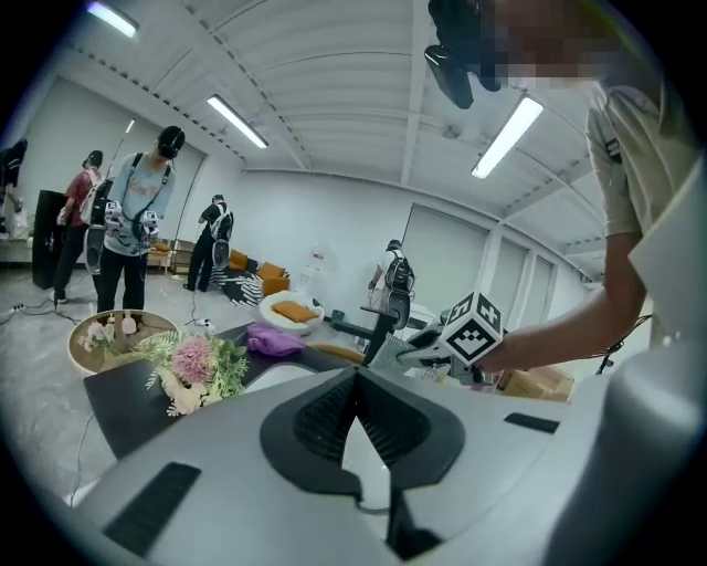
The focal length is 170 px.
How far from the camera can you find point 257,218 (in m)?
3.240

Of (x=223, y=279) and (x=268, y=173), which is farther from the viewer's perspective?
(x=268, y=173)

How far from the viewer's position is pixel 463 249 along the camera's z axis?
108.65 inches

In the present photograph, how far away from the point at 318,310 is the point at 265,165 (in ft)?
11.512

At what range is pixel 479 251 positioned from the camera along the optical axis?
270.4cm

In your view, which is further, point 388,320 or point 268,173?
point 268,173

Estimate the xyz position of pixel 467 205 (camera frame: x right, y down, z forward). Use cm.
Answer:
(199.1, -138.3, 240.3)

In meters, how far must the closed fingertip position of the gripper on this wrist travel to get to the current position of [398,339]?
0.230

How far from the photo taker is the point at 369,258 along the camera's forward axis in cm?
291.2

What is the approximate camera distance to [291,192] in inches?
122.75

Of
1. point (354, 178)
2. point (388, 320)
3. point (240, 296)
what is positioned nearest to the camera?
point (388, 320)

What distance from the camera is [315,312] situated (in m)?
2.334

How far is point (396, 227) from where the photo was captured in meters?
2.849

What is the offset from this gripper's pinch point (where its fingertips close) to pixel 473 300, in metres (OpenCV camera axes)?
(0.172, -0.030, 0.109)

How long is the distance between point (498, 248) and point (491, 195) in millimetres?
1000

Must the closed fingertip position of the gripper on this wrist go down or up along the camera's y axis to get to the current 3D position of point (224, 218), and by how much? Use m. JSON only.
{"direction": "up", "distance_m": 1.076}

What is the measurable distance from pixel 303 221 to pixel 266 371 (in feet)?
10.536

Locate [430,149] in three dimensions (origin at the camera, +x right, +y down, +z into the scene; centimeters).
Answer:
(104.8, -183.9, 178.5)

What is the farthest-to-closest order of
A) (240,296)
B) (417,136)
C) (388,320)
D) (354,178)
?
(354,178), (240,296), (417,136), (388,320)

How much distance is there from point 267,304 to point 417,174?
3.155 metres

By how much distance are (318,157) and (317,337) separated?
3.208 m

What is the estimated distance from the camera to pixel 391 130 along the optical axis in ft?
5.494

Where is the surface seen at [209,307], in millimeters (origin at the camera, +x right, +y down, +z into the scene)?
(-2027, 331, 1906)

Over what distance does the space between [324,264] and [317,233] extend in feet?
2.109

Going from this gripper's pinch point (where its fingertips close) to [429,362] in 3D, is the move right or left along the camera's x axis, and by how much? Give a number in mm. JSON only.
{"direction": "right", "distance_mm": 129}

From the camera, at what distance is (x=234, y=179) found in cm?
314.5

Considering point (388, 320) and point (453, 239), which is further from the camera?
point (453, 239)
